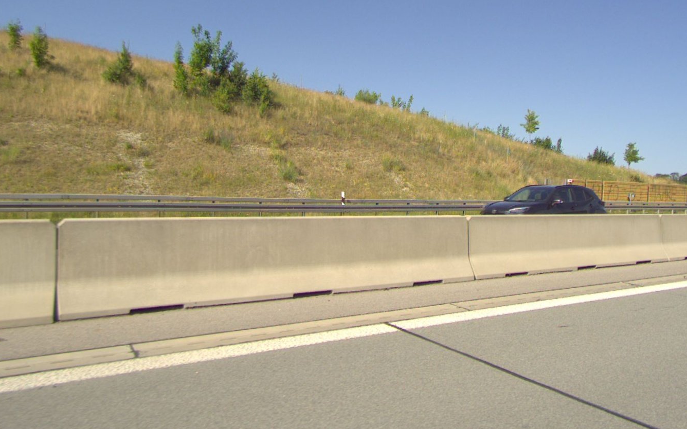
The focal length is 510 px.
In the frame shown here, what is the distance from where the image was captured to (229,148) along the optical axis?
28619mm

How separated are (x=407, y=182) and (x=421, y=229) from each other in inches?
968

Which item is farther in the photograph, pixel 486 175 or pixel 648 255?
pixel 486 175

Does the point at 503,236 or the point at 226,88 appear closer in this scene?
the point at 503,236

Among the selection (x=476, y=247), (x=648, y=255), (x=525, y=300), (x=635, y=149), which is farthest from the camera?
(x=635, y=149)

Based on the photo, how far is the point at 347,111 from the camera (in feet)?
129

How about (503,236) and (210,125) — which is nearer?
(503,236)

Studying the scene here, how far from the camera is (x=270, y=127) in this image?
31557 mm

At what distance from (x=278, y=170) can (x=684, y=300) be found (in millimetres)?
22874

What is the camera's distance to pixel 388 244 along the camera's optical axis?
25.0 ft

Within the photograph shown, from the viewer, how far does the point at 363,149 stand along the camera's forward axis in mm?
34608

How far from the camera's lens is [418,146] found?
38.0 metres

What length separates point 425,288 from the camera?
7.32m

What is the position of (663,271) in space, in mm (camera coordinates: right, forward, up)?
(6035, 9722, -1020)

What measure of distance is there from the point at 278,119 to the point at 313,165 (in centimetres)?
581

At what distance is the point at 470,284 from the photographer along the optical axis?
7.63 meters

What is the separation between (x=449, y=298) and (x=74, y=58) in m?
33.3

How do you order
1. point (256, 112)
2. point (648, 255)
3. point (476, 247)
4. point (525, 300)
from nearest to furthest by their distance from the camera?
point (525, 300) → point (476, 247) → point (648, 255) → point (256, 112)

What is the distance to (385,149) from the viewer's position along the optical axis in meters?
34.0

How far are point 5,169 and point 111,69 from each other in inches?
468

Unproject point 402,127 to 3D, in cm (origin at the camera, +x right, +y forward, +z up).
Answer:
(476, 4039, 670)

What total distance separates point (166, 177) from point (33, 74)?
11.6 metres

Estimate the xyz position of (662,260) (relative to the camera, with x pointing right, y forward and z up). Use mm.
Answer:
(6723, 10873, -920)
